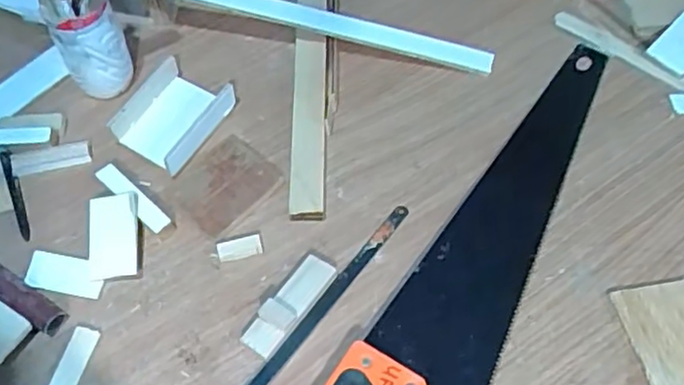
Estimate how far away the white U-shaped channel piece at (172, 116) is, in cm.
62.8
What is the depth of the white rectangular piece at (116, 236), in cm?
57.6
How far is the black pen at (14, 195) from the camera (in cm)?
60.7
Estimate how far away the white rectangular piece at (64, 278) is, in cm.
56.9
